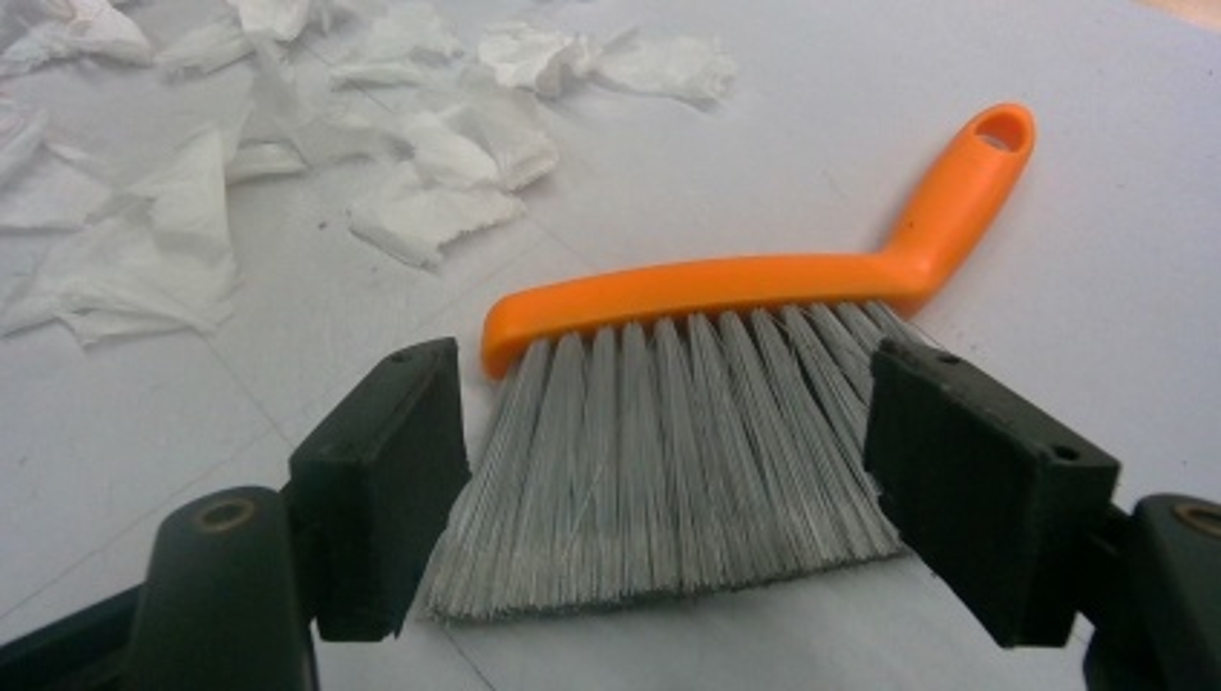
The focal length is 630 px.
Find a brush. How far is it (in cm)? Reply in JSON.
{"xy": [672, 482], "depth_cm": 13.3}
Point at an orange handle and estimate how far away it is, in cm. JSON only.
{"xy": [897, 274], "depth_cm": 16.6}
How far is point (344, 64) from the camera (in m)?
0.227
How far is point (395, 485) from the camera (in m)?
0.072
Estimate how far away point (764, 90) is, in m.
0.236
